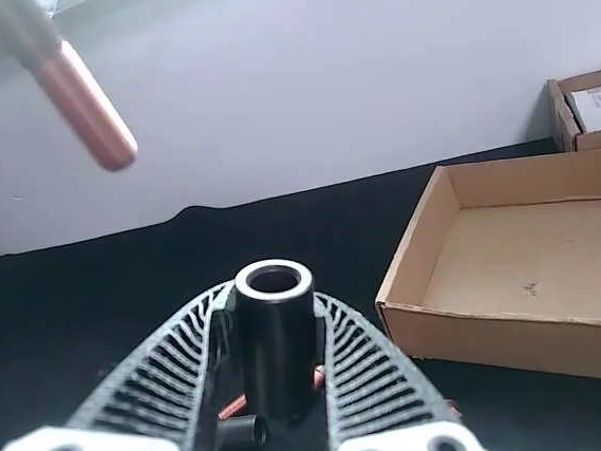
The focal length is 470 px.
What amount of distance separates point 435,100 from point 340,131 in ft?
0.309

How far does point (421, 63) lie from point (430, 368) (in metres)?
0.274

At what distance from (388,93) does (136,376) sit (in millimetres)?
399

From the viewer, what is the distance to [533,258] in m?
0.303

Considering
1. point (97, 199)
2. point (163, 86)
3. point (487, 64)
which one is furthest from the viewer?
point (97, 199)

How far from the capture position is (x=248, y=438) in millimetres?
256

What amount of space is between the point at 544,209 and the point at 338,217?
174mm

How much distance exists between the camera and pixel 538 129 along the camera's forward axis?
429mm

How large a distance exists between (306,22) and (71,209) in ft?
1.309

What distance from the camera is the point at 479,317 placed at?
233mm

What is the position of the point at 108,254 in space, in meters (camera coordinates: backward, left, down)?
(-0.574, 0.231, 0.034)

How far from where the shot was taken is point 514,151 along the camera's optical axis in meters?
0.431

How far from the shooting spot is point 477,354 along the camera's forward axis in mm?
248

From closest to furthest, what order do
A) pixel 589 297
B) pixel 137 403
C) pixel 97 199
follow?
1. pixel 137 403
2. pixel 589 297
3. pixel 97 199

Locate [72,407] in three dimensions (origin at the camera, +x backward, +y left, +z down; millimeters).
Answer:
(-351, 167, 133)

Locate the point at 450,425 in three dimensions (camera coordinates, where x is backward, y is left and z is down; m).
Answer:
(-0.081, -0.025, 0.034)

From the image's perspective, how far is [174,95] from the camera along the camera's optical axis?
497 mm

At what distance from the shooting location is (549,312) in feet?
0.869

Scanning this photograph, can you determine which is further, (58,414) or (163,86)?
(163,86)

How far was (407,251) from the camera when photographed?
29.5 centimetres

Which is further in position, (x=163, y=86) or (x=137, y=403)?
(x=163, y=86)

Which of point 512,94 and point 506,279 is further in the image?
point 512,94

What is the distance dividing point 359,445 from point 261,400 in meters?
0.055
